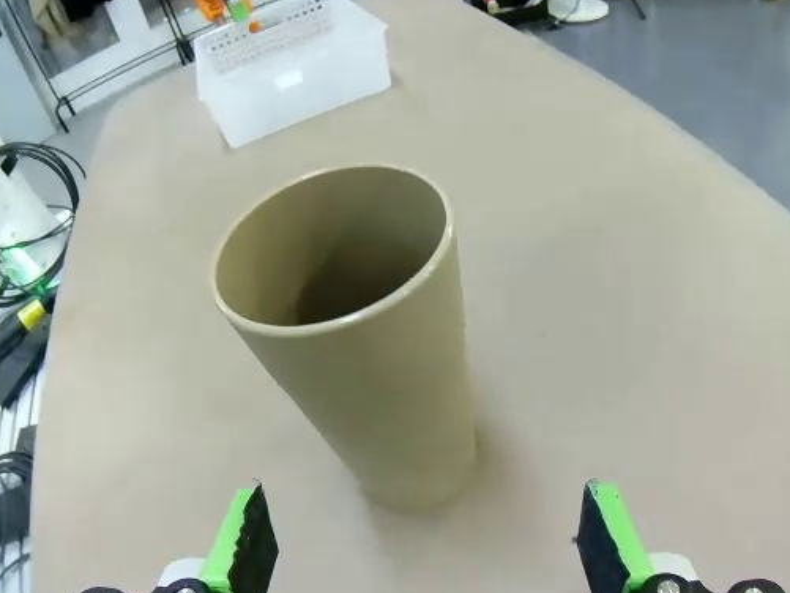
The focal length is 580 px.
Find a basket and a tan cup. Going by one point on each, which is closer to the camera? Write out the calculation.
Basket: pixel (265, 87), depth ≈ 54.0 cm
Tan cup: pixel (336, 279), depth ≈ 24.7 cm
Depths: 24.7 < 54.0
Closer: tan cup
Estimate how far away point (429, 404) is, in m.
0.21
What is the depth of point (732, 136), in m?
1.82
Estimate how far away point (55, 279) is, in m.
0.73
